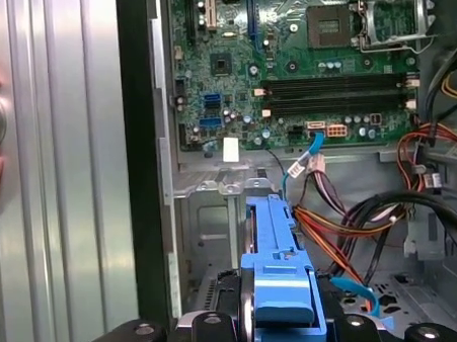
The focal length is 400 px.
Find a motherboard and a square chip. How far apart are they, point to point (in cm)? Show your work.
Motherboard: at (277, 62), depth ~ 39.9 cm
Square chip: at (328, 21), depth ~ 39.5 cm
Gap in the image plane ~ 6.4 cm
Depth gap = 39.9 - 39.5 = 0.4 cm
Total distance = sqrt(gap in the image plane**2 + depth gap**2) = sqrt(6.4**2 + 0.4**2) = 6.4 cm
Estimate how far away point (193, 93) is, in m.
0.402
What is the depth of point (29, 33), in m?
0.423
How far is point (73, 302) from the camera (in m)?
0.434
